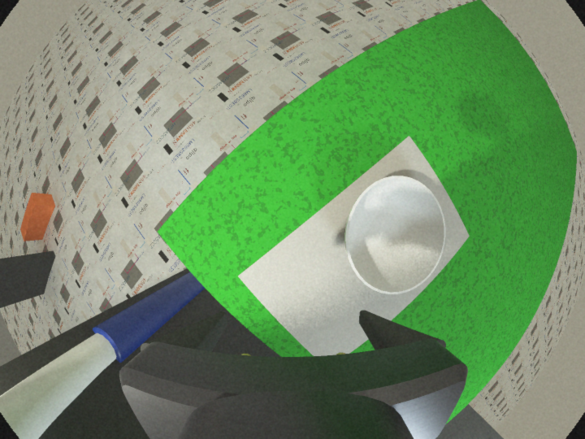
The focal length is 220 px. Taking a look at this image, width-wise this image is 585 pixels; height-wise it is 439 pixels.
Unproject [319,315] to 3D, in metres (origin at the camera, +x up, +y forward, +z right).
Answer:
(-0.137, 0.289, 0.039)

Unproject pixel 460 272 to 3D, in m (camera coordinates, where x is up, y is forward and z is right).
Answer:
(-0.094, 0.297, 0.297)

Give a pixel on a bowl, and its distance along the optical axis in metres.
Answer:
(395, 235), 0.288 metres

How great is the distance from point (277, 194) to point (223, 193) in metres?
0.074

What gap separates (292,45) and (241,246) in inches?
48.82

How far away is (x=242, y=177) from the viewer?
0.284m

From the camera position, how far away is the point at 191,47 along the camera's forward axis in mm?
946

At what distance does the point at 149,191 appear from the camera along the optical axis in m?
0.948

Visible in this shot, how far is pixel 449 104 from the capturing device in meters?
0.296

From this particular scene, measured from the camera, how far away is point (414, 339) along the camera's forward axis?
7.8 centimetres

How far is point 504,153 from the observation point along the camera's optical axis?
0.990 ft

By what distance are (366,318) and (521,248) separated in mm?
526

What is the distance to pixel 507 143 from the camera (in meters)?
0.302

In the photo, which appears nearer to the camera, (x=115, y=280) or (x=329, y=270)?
(x=329, y=270)

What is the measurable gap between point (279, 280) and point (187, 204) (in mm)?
167

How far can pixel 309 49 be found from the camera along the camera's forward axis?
38.23 inches

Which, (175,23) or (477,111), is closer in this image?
(477,111)

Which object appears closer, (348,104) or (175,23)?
(348,104)
